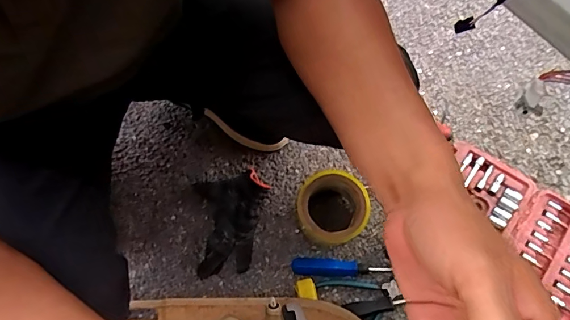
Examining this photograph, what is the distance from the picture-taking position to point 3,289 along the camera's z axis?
28.6 centimetres

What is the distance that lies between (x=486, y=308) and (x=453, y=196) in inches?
2.74

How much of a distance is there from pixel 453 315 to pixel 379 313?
0.390 metres

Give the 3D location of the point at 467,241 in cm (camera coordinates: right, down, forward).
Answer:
(9.6, 4.3, 22.1)

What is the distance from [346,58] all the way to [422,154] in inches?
4.03

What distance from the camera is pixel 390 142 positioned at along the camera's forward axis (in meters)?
0.293

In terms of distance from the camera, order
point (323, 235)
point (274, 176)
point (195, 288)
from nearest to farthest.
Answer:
point (323, 235)
point (195, 288)
point (274, 176)

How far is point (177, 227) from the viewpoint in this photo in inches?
28.24

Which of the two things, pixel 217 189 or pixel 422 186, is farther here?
pixel 217 189

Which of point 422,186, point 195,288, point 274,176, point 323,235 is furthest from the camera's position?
point 274,176

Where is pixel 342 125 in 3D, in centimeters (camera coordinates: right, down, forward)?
(4.4, -2.7, 32.5)

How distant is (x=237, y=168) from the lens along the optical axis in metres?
0.757

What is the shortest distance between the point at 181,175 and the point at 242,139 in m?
0.131

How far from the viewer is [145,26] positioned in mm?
333

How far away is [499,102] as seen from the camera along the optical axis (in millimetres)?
768

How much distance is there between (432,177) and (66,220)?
1.084 feet

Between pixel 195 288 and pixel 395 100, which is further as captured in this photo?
pixel 195 288

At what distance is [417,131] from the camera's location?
0.288 metres

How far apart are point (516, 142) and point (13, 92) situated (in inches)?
28.94

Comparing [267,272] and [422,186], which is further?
[267,272]

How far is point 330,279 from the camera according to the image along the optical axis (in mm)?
659

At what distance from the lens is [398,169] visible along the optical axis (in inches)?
11.16

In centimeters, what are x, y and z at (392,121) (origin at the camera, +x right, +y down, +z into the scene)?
(7.6, -2.8, 29.8)
